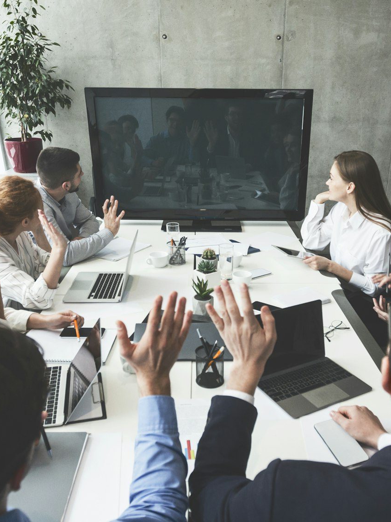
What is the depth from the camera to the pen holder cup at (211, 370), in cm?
143.5
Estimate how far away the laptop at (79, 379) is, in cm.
131.0
